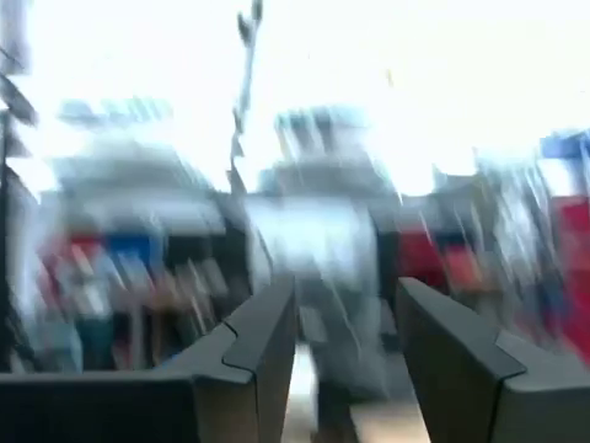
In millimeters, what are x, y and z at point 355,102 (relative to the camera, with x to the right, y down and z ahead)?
(496, -961, 3205)

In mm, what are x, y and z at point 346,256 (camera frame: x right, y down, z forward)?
(477, 325, 3672)

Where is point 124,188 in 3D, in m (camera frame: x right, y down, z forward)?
(-1.390, -0.266, 3.311)

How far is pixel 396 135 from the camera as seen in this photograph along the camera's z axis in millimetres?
3518

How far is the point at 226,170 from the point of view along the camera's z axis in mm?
3327

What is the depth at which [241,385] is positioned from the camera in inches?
2.08

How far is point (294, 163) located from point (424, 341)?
3.573 metres

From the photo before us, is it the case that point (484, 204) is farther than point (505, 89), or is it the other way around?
point (484, 204)

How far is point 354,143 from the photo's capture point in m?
3.617

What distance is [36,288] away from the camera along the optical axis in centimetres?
269.7

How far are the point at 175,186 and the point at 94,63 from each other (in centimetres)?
106.3

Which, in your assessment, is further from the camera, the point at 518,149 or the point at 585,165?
the point at 518,149

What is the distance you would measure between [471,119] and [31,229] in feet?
11.723

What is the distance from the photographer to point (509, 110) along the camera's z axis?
9.865ft

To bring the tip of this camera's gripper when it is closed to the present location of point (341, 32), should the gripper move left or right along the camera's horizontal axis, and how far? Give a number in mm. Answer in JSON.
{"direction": "right", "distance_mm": 341}

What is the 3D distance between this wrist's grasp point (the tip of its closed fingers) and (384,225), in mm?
3679

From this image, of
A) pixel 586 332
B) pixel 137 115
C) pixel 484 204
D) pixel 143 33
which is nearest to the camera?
pixel 586 332

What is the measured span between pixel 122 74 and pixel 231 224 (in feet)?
4.572

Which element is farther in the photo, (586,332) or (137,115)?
(137,115)

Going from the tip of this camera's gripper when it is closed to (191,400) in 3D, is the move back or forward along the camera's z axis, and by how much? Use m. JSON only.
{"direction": "back", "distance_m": 0.074}

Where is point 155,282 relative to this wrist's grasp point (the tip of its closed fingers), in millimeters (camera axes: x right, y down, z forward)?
(-1045, 432, 2875)

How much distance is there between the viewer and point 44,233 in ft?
10.192

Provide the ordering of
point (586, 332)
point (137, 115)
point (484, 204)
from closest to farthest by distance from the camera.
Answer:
point (586, 332), point (137, 115), point (484, 204)

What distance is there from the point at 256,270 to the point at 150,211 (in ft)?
3.279

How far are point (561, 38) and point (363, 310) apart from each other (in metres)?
2.647

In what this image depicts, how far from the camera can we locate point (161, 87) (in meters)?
3.079

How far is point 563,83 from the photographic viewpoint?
9.422ft
